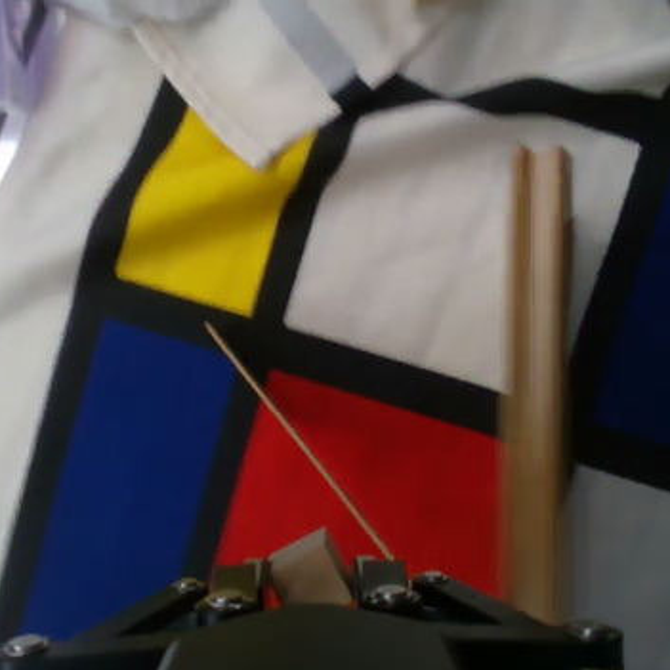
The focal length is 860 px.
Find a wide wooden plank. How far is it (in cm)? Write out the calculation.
Pixel: (537, 382)
Edges: (506, 385), (566, 385)
Size in the image = 566 - 506 = 60 px
True size ≈ 1.7 cm
Distance from the camera = focal length × true size / size in the image = 860 × 1.7 / 60 = 24.4 cm
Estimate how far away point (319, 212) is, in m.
0.50
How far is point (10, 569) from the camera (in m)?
0.52
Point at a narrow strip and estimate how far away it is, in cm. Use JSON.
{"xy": [298, 439], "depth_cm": 50.8}
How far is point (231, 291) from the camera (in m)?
0.51
